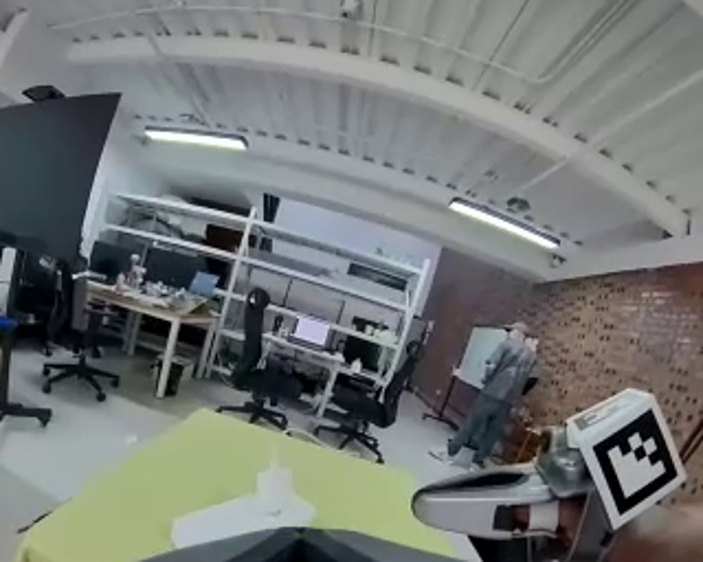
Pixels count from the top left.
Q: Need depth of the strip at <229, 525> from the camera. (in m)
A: 0.3 m
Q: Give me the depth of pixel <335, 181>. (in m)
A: 4.1 m
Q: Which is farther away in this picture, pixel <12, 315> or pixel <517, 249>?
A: pixel <517, 249>
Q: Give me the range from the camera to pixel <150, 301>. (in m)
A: 2.6 m
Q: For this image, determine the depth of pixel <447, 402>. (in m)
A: 5.2 m
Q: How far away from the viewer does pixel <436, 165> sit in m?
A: 3.6 m
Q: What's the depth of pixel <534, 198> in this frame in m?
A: 3.4 m
